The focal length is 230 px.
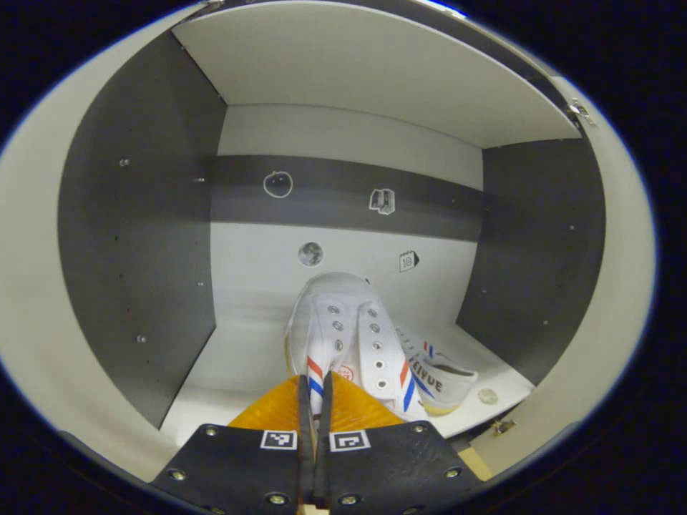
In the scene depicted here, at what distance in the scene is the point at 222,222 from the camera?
24.3 centimetres

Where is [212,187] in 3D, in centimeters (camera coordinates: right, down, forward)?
(-15.2, -9.5, 22.6)

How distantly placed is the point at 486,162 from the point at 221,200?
1.328 feet

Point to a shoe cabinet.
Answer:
(136, 250)

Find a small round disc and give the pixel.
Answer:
[487,395]

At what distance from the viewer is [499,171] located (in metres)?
0.28

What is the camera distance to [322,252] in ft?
0.93

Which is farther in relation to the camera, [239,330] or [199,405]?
[239,330]

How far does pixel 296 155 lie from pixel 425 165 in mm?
173

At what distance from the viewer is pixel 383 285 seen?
1.046 feet

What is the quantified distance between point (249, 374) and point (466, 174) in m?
0.44

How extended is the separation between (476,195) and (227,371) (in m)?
0.46

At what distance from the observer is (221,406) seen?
0.16 m

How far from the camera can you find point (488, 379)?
0.24 metres

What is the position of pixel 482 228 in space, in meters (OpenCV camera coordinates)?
(0.237, -0.055, 0.333)

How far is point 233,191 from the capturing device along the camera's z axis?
0.772ft

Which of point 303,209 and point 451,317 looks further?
point 451,317

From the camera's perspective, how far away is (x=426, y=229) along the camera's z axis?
308 millimetres

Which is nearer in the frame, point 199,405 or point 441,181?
point 199,405
